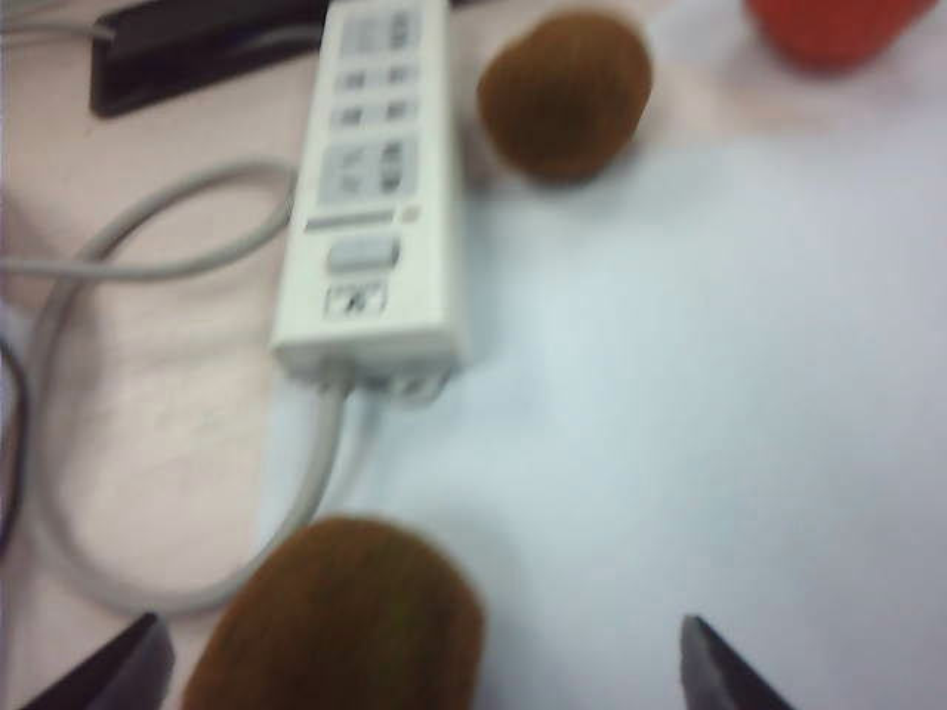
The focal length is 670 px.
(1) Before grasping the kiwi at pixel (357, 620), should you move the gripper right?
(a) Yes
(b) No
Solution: b
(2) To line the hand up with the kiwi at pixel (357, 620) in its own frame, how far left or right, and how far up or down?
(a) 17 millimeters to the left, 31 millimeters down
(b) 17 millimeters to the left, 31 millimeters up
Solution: a
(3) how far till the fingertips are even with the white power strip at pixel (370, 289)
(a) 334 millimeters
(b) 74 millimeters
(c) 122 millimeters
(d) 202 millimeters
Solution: c
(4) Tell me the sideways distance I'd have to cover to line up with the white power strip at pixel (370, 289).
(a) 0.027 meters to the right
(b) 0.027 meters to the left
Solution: b
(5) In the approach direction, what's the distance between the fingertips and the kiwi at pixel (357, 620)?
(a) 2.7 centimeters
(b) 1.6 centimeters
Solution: a
